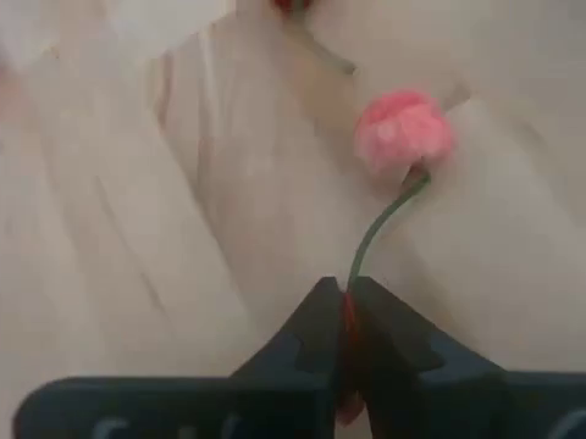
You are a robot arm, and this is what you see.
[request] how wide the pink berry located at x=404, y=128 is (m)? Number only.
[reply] 0.026
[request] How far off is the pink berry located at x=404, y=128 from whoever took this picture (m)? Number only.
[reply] 0.102
